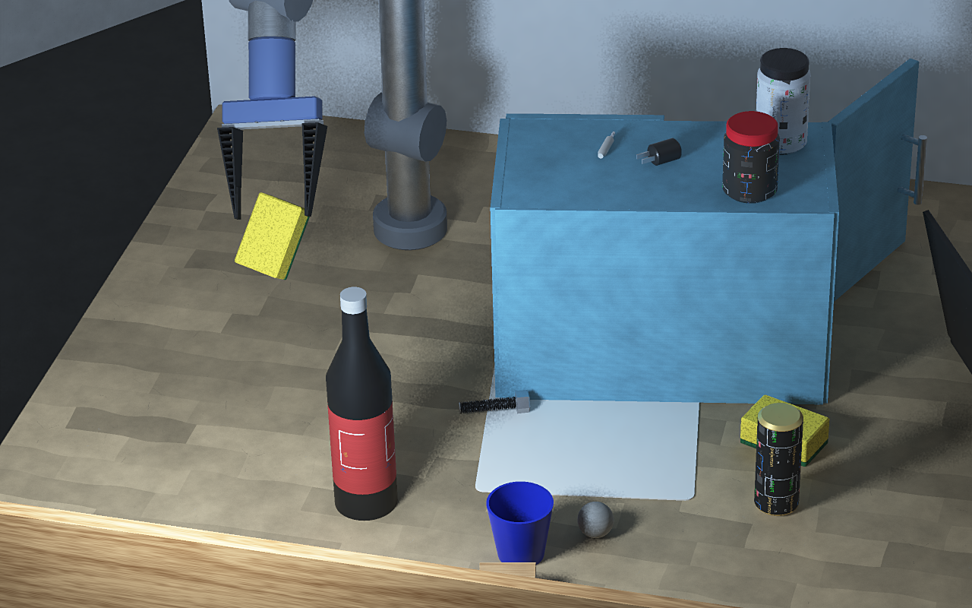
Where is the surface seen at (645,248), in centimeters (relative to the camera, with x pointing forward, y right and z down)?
(323.8, 19.2, -6.7)

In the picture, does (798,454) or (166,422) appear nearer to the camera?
(798,454)

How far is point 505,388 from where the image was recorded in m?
3.372

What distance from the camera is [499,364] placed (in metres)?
3.351

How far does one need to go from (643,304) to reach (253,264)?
19.11 inches

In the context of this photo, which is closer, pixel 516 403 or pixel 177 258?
pixel 516 403

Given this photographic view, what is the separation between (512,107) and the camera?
3.882m

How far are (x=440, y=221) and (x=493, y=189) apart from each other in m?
0.418

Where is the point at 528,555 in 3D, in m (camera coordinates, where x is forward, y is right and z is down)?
(3.099, 0.049, 0.291)

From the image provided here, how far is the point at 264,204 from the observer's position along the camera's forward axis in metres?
3.324

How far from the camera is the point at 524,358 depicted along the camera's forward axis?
3343 millimetres

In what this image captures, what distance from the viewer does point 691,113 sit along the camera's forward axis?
381.5 centimetres

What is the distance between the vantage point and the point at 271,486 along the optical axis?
3.251 metres

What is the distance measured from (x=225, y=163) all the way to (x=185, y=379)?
0.292m

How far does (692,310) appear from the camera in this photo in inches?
129.37

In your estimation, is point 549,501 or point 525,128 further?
point 525,128

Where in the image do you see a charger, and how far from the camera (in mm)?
[661, 152], 3278 mm

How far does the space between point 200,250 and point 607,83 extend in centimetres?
63.0

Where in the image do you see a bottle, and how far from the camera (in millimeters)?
(361,419), 3106 millimeters
